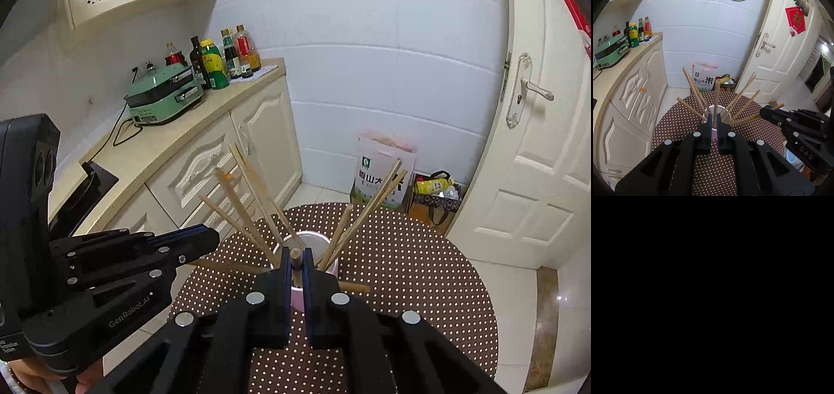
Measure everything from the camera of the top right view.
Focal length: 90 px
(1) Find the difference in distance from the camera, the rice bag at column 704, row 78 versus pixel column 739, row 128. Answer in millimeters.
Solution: 652
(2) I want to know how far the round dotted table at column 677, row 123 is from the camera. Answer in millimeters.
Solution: 311
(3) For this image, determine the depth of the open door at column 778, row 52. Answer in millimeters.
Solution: 718
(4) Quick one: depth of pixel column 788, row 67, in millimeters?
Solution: 880
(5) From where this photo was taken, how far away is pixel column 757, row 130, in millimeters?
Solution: 348
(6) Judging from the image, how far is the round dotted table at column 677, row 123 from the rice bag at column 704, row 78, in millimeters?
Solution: 740
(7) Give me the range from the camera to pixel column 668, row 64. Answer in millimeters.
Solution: 1004
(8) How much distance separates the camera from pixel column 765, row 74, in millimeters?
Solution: 940
